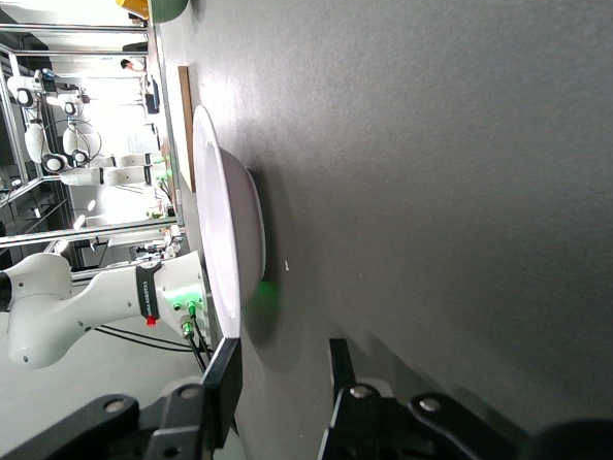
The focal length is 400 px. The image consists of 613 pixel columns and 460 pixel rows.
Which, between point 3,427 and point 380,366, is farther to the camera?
point 3,427

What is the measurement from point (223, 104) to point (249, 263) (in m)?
0.207

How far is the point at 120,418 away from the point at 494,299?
0.339 ft

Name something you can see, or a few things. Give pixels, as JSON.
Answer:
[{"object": "plate", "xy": [225, 234]}]

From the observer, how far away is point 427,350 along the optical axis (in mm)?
135

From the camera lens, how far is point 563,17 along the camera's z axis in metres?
0.078

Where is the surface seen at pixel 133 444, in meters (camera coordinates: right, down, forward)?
(-0.046, 0.057, 0.104)

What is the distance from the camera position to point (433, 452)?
10.2cm

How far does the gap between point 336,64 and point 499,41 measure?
86 mm

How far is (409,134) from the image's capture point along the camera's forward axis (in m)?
0.128

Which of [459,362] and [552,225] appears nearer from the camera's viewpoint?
[552,225]

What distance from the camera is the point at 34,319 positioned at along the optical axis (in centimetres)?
75.3

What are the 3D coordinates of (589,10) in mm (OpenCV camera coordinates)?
(53, -41, 74)

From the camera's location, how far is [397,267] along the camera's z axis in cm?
14.5

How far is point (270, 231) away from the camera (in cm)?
30.3

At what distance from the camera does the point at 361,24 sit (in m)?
0.145

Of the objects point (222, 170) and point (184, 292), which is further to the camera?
point (184, 292)

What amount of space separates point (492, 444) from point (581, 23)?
0.092 m
